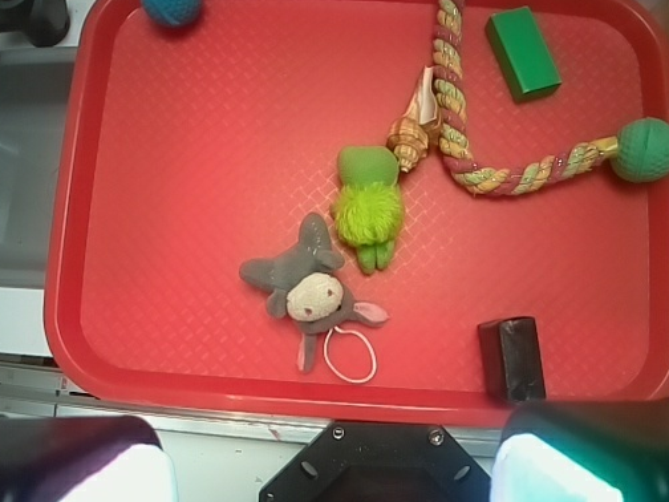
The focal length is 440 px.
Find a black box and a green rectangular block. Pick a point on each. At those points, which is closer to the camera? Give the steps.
Black box: pixel (513, 356), depth ≈ 23.5 cm
Green rectangular block: pixel (523, 51), depth ≈ 29.1 cm
Depths: 23.5 < 29.1
Closer: black box
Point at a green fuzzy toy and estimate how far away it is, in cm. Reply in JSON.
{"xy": [371, 211], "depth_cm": 26.1}
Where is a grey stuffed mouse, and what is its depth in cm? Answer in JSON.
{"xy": [308, 291], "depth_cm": 25.3}
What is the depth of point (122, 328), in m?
0.29
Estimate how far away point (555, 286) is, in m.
0.28
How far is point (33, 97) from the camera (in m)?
0.32
